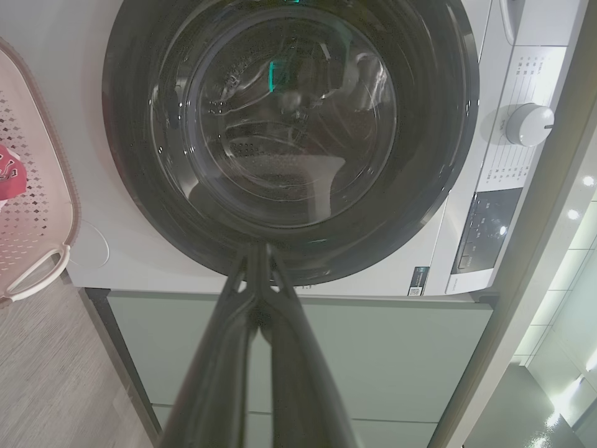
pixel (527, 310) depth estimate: 59 cm
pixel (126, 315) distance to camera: 64 cm
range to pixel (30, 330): 51 cm
